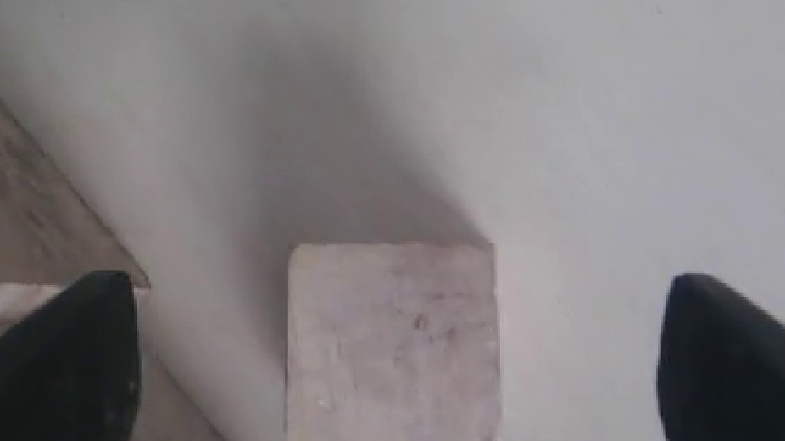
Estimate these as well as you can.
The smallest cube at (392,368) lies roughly 1.2 in from the fingertips.
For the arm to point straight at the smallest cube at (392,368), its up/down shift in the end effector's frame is 0.9 in down.
